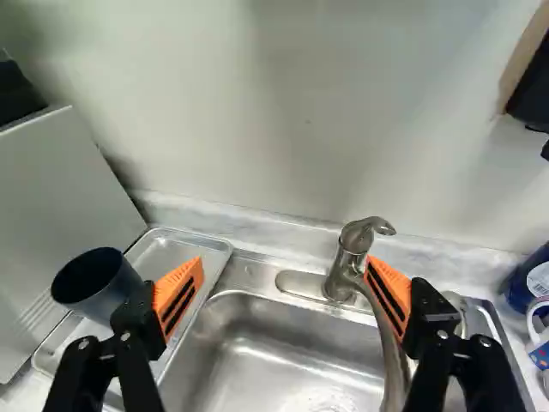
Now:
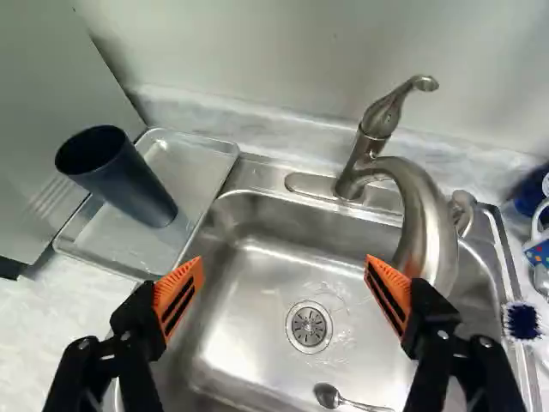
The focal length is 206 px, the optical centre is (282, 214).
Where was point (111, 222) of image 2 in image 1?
[94, 332]
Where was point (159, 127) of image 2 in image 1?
[159, 227]
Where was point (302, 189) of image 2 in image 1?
[292, 289]
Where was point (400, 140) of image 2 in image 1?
[379, 241]
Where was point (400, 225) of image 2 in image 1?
hidden
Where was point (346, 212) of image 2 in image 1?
[339, 314]
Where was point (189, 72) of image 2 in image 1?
[191, 185]
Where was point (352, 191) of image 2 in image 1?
[341, 295]
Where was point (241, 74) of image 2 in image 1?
[236, 188]
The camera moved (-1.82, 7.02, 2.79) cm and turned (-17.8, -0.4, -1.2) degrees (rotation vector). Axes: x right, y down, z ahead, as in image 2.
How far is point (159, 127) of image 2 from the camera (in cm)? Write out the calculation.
In image 1: (159, 227)
Lens distortion: small
With the camera's turn undone = (159, 227) rotated by (17.8, 0.4, 1.2) degrees = (158, 159)
Parallax in y = 159 - 127 = 32 px
Pixels from centre = 159 - 214 = -55 px
Depth = (focal length * move down - pixels from centre * move ahead) / parallax = (206 * 7.02 - (-55) * 2.79) / 32 = (1446.12 - (-153.45)) / 32 = 1599.57 / 32 = 50.0 cm
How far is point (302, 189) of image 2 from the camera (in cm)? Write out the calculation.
In image 1: (292, 289)
Lens distortion: small
With the camera's turn undone = (292, 289) rotated by (17.8, 0.4, 1.2) degrees = (292, 222)
Parallax in y = 222 - 189 = 33 px
Pixels from centre = 222 - 214 = 8 px
Depth = (focal length * move down - pixels from centre * move ahead) / parallax = (206 * 7.02 - 8 * 2.79) / 33 = (1446.12 - 22.32) / 33 = 1423.8 / 33 = 43.1 cm
